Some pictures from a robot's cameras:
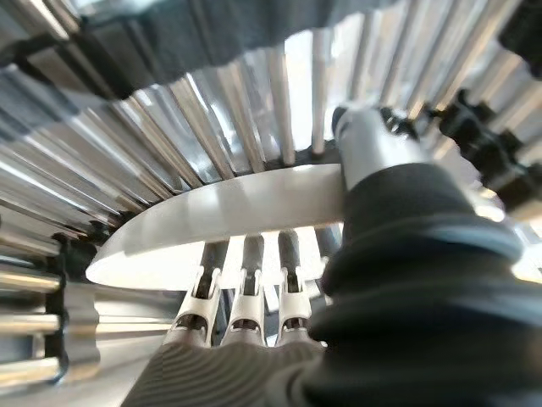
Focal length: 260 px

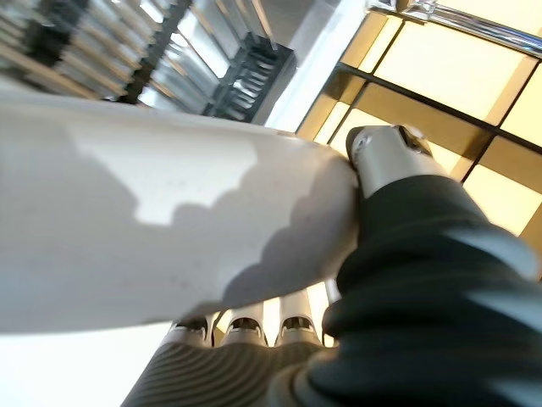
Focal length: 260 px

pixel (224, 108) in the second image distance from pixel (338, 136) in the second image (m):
0.232
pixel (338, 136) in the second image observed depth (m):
0.501
